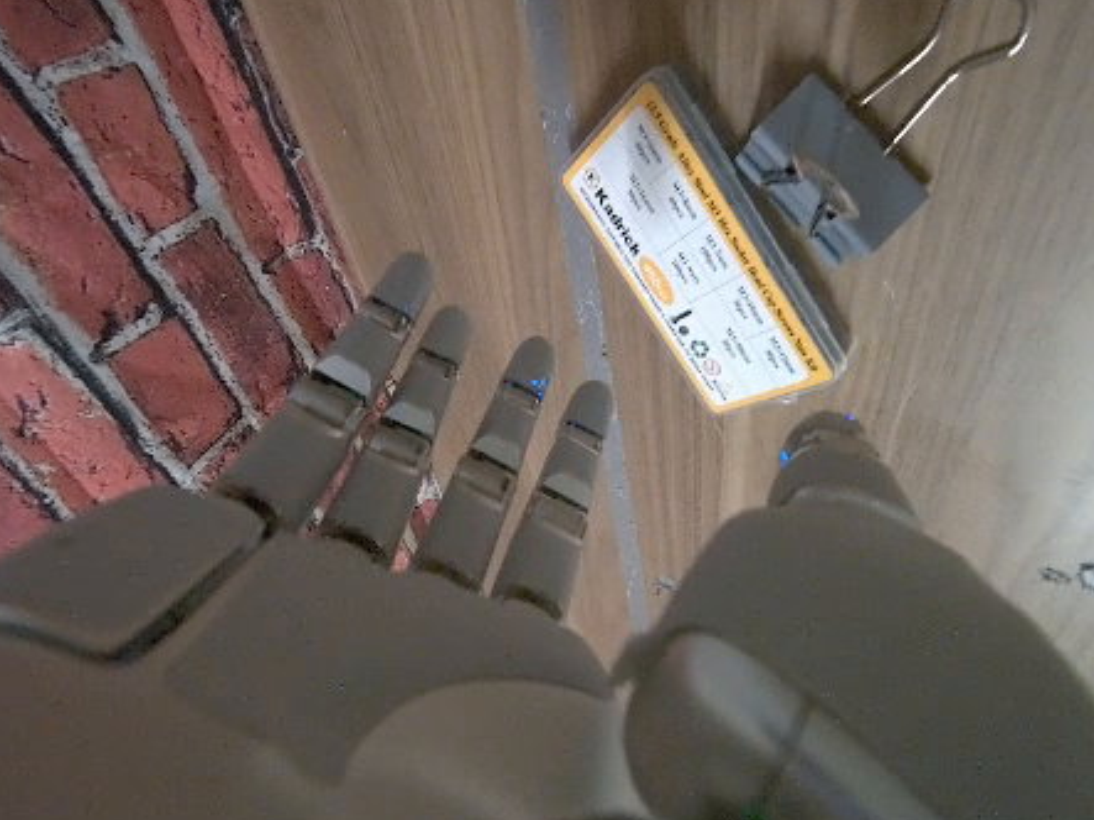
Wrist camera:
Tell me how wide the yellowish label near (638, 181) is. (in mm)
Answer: Approx. 49 mm
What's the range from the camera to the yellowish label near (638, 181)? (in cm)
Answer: Approx. 21.9 cm
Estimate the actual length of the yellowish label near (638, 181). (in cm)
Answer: Approx. 12.3 cm
